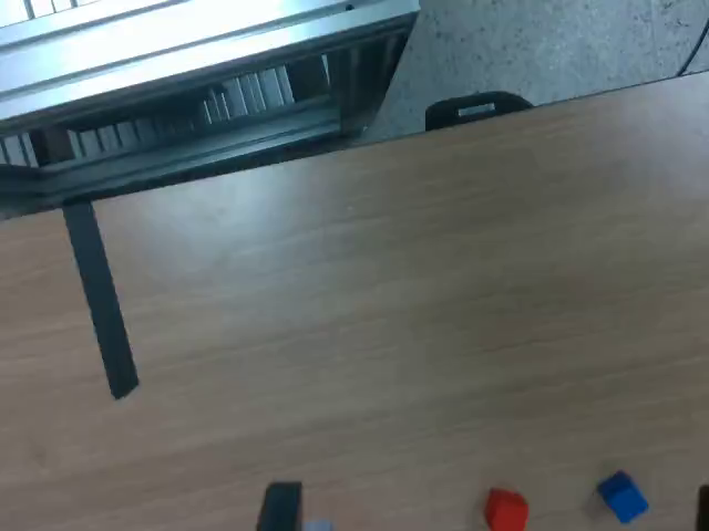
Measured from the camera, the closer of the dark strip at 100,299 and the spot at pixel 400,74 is the dark strip at 100,299.
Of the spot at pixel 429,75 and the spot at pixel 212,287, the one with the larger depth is the spot at pixel 429,75.
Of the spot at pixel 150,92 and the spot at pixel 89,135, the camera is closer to the spot at pixel 150,92.
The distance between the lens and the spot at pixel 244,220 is 534 mm.
